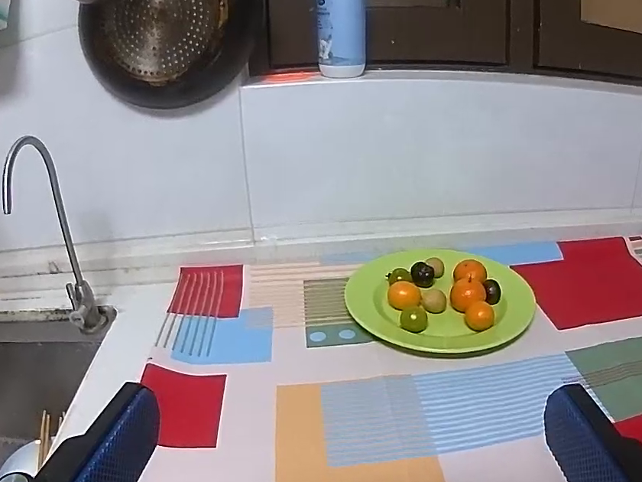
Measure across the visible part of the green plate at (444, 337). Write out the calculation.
Physical size ≈ 21.6 cm
Opposite edges: (345, 301), (535, 301)
Apparent size = 535 - 345 = 190 px
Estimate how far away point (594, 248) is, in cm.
63.0
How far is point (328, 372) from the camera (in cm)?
43.5
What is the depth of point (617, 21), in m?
0.594
